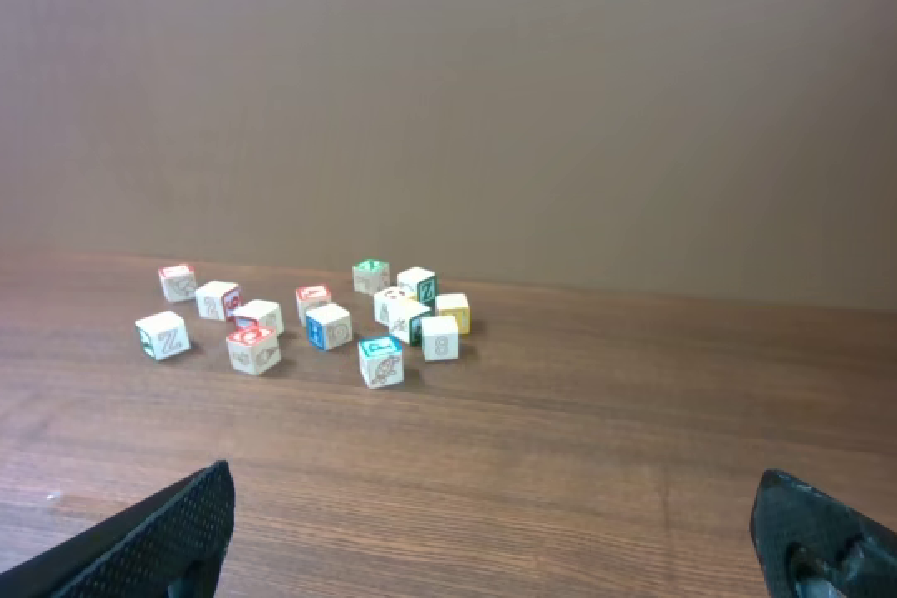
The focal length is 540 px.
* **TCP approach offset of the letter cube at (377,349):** 30 cm
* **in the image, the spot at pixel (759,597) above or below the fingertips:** below
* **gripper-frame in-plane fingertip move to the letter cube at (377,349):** left: 9 cm / down: 15 cm
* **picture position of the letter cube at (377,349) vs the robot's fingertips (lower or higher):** higher
